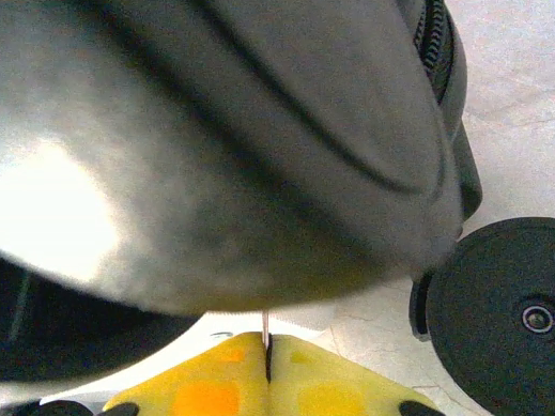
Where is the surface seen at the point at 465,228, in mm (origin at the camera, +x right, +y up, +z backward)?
(78, -8, -176)

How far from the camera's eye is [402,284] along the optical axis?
18.4 centimetres

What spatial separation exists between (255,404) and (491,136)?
16.5 cm

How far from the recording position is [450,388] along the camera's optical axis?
15.9 centimetres

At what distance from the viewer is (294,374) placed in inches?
2.86

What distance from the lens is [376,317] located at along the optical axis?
18.5cm

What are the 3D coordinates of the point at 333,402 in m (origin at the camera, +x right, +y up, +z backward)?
(0.009, -0.032, -0.070)

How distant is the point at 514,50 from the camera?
19.1cm

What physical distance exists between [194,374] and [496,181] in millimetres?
153

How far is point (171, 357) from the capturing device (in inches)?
9.75

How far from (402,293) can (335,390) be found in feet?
0.39

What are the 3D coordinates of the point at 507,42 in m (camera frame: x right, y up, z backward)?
(0.106, 0.076, -0.195)

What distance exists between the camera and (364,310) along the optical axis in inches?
7.45

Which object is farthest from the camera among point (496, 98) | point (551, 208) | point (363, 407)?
point (496, 98)

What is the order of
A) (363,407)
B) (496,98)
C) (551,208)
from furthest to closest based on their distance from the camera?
(496,98)
(551,208)
(363,407)

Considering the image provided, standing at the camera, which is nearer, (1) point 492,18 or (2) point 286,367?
(2) point 286,367

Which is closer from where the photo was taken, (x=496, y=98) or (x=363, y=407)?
(x=363, y=407)

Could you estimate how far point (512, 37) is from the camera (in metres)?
0.19

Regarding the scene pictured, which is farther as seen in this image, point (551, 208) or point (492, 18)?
point (492, 18)

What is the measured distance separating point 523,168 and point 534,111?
26 mm

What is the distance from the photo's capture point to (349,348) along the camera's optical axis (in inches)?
7.37

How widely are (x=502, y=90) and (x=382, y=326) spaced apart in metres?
0.12
